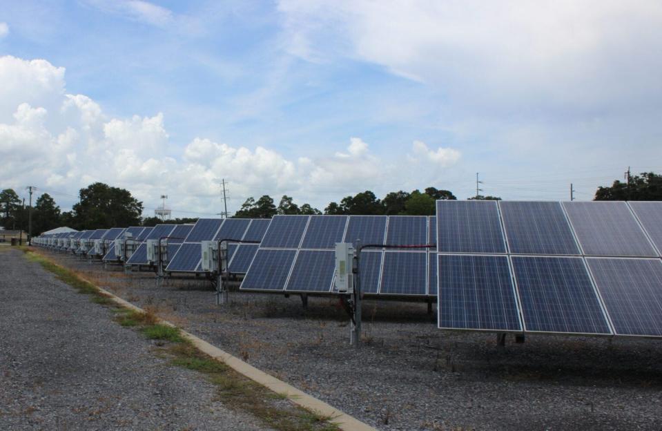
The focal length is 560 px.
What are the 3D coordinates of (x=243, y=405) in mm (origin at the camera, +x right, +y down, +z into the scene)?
(-1056, 2291, 6766)

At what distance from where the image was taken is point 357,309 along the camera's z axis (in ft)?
35.9

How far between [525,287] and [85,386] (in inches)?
257

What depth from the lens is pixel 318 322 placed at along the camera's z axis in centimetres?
1412

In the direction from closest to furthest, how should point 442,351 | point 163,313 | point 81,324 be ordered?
1. point 442,351
2. point 81,324
3. point 163,313

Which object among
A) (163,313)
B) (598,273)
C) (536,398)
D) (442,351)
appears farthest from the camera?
(163,313)

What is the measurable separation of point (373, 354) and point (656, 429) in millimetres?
4855

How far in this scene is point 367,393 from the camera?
7531mm

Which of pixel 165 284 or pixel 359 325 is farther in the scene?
pixel 165 284

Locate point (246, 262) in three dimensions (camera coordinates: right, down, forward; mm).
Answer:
(-3250, 1798, 21672)

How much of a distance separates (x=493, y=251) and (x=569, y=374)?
224 centimetres

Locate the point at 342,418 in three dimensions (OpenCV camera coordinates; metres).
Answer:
(0.13, 2.29, 6.32)

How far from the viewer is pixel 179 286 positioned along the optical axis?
2486cm

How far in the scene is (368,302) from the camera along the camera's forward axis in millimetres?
18781

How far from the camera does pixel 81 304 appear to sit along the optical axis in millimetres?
17000

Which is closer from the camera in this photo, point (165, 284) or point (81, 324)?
point (81, 324)

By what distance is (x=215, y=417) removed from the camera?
20.5ft

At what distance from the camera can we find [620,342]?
11688mm

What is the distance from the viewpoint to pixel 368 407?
685 cm

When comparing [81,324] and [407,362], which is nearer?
[407,362]

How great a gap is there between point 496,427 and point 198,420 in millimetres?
3277

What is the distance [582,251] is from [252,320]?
8.28 metres

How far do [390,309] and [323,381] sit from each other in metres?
9.13
